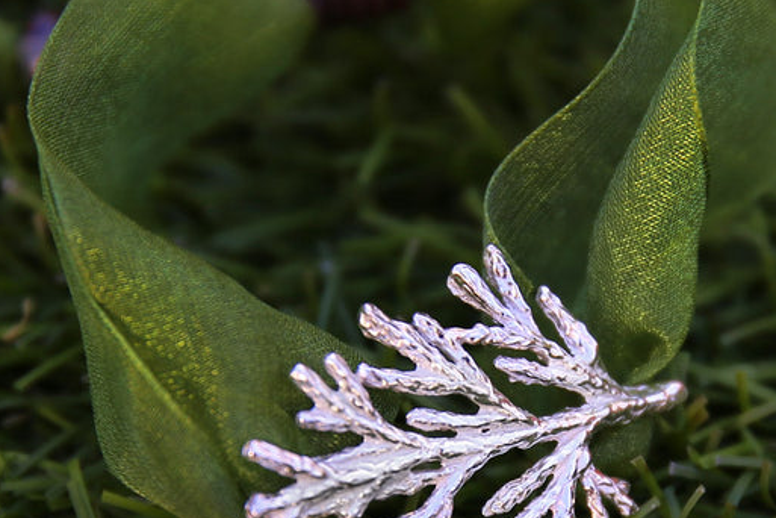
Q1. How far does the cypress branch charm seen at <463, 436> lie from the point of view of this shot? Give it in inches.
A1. 6.6 in

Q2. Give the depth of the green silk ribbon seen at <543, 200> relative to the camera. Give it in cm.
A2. 18.0 cm

